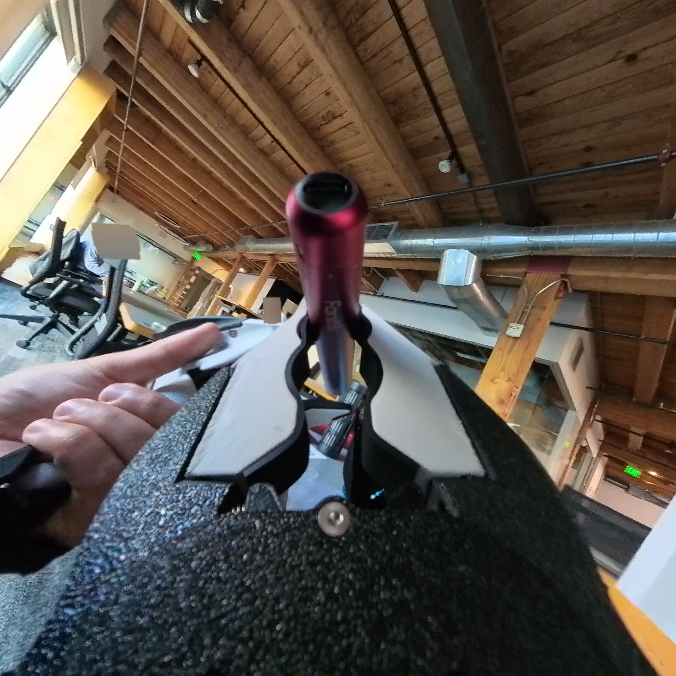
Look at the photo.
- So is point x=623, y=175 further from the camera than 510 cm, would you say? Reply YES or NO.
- NO.
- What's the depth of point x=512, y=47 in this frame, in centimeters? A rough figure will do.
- 194 cm, roughly.
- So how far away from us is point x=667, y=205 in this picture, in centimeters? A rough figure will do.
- Looks like 208 cm.
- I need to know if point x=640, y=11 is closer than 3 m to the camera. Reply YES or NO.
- YES.
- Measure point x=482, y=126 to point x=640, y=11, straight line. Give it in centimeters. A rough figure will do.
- Somewhere around 83 cm.
